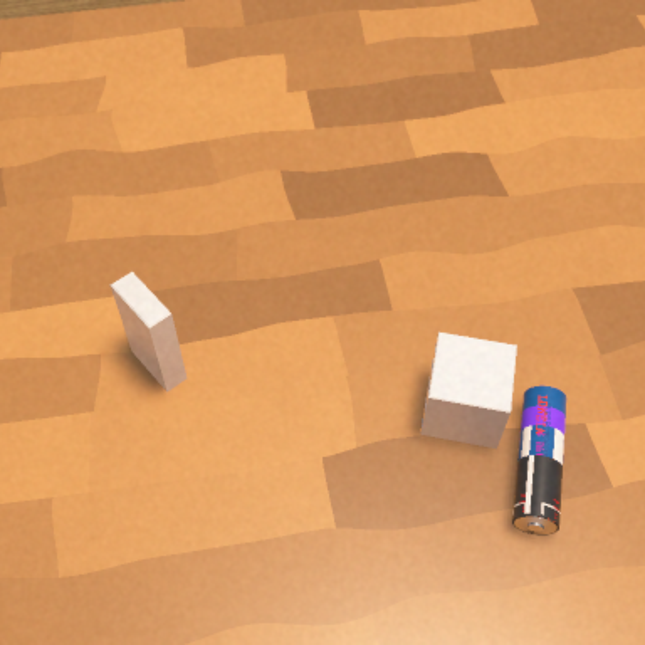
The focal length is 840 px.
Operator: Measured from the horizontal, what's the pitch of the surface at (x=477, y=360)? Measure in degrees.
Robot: 0 degrees
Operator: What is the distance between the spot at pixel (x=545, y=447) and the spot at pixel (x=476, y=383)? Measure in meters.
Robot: 0.044 metres
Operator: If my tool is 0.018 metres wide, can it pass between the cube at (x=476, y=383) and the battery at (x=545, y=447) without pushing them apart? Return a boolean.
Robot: false
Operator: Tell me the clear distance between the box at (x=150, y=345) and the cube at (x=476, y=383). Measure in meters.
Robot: 0.125 metres
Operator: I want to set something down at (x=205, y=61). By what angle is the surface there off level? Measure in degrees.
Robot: 0 degrees
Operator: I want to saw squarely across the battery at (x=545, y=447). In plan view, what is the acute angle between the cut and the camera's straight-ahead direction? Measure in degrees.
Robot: 78 degrees
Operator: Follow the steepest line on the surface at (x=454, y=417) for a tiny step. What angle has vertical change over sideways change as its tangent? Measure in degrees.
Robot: 90 degrees
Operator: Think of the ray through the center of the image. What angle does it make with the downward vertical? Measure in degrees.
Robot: 35 degrees
